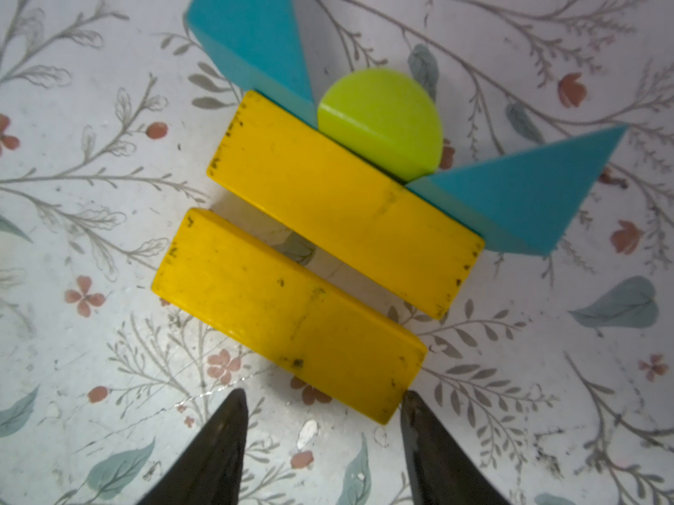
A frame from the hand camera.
(1) I'd like the distance from the camera to point (609, 487). Round it.
Solution: Roughly 12 centimetres.
(2) What distance separates point (132, 237) from the camera? Round it.
Solution: I'd estimate 10 centimetres.
(3) Please tell me whether point (598, 338) or point (246, 277) is farther from the camera.
Solution: Point (598, 338) is deeper.
(4) What is the true 3D distance from point (246, 277) to point (132, 237)? Round it.
Solution: Straight line: 5 centimetres.
